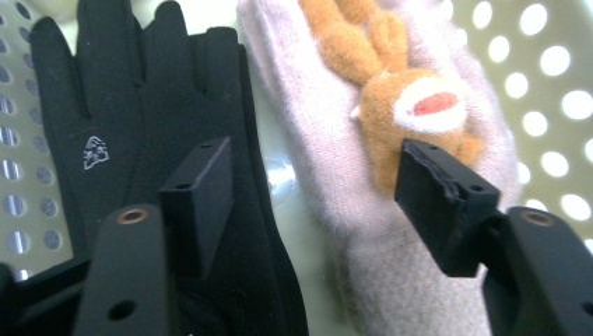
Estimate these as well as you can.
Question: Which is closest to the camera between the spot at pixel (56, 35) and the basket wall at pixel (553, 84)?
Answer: The basket wall at pixel (553, 84).

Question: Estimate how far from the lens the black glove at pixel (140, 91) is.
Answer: Approximately 13.1 centimeters.

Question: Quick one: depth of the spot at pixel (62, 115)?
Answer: Approximately 13.3 centimeters.

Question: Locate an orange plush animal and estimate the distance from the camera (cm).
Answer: (399, 91), 10.3 centimeters

